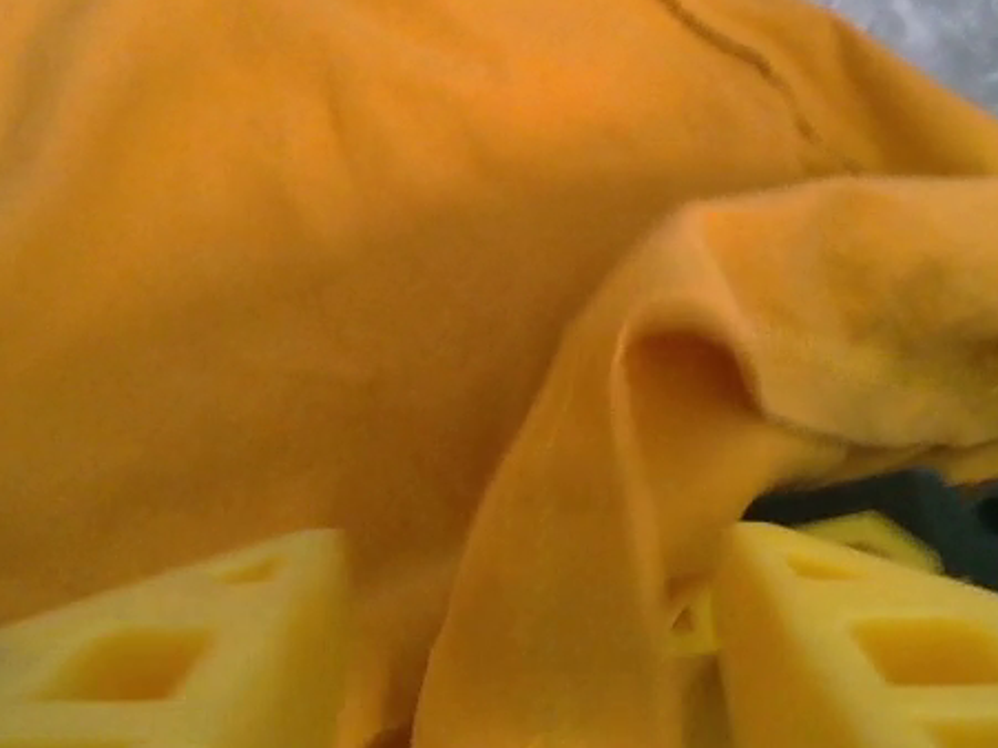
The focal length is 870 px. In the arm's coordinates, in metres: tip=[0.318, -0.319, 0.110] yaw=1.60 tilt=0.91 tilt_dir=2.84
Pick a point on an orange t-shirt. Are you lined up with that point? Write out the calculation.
Orange t-shirt: at (242, 160)
Where the gripper would land if lowered straight down: (356, 591)
Gap right in the image ≈ -0.033 m
Gap up in the image ≈ 0.085 m
Image right, in the arm's axes = (cos(yaw), sin(yaw)) = (cos(1.60), sin(1.60)) = (-0.029, 1.000)
Image up, in the arm's axes = (-sin(yaw), cos(yaw)) = (-1.000, -0.029)
Move = gap right × image right + gap up × image up = -0.033 × (-0.029, 1.000) + 0.085 × (-1.000, -0.029) = (-0.084, -0.035) m
Goal = tip + move = (0.318, -0.319) + (-0.084, -0.035) = (0.234, -0.354) m
Distance to move = √((-0.084)² + (-0.035)²) = 0.091 m
Lined up (within 0.02 m)? 0.091 ≥ 0.02, so no
